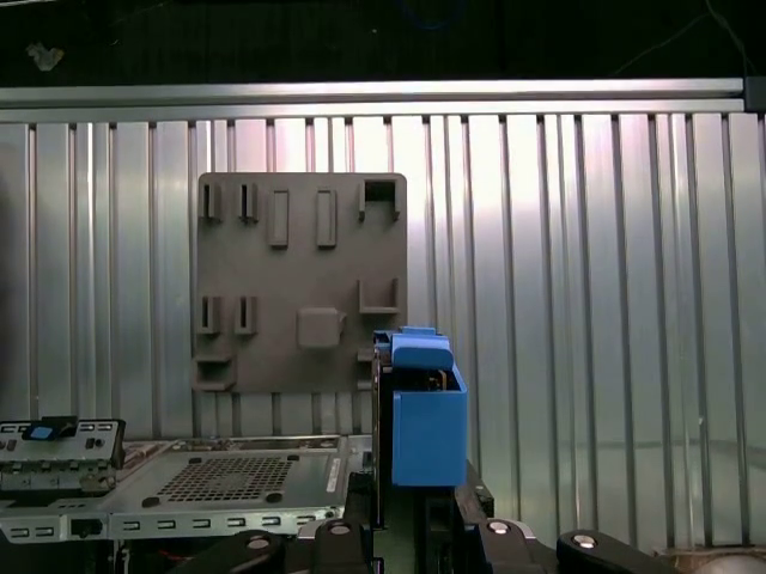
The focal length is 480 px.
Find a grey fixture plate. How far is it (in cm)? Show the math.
Location: (302, 266)
Edge pixels: (300, 173), (300, 391)
Size in pixels = 391 - 173 = 218 px
Actual size ≈ 21.4 cm
Depth = focal length * actual size / size in pixels = 480 * 21.4 / 218 = 47.1 cm
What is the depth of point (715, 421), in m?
0.49
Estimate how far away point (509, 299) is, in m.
0.48
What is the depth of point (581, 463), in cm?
48.1
